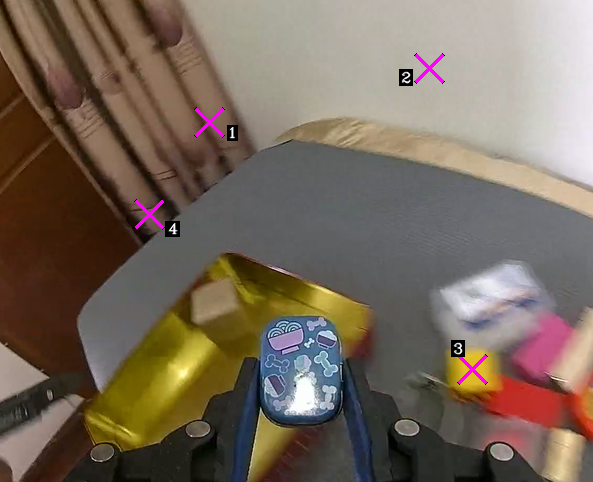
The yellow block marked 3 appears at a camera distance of 7.2 inches.
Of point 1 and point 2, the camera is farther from point 1.
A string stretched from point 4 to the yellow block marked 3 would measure 33.3 inches.
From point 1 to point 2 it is 24.5 inches.
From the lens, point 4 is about 32.5 inches away.
